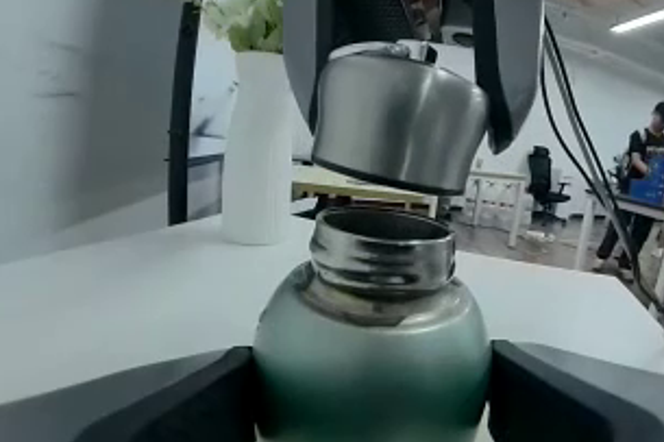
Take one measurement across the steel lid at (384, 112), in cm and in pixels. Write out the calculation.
Physical size ≈ 4.4 cm
Endpoints: (318, 100), (483, 130)
Apparent size = √((483 - 318)² + (130 - 100)²) = 168 px
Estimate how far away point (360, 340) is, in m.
0.078
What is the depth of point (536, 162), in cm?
517.5
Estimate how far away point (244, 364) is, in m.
0.088
